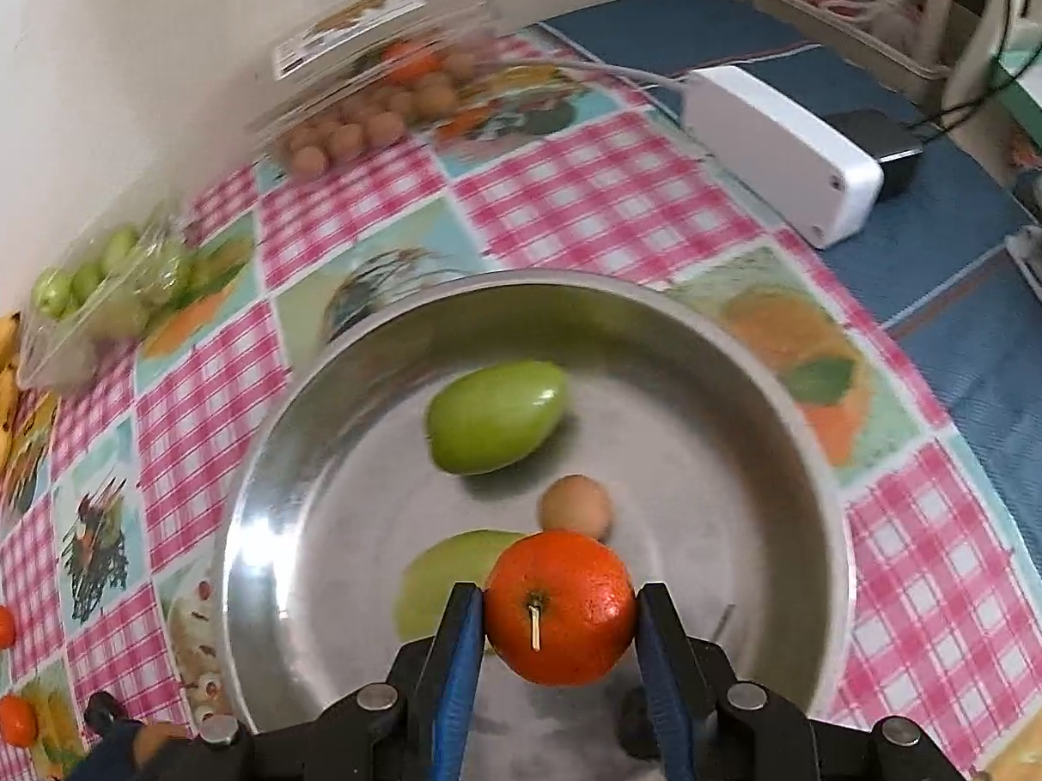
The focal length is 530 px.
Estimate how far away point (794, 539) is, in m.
0.157
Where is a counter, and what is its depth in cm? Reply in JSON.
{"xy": [557, 173], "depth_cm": 25.1}
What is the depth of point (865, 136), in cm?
19.3
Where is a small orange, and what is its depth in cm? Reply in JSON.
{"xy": [559, 620], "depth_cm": 10.5}
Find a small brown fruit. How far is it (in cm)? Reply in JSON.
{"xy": [576, 508], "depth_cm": 17.1}
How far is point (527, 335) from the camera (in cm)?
20.5
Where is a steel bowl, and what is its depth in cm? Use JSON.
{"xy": [772, 423], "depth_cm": 16.2}
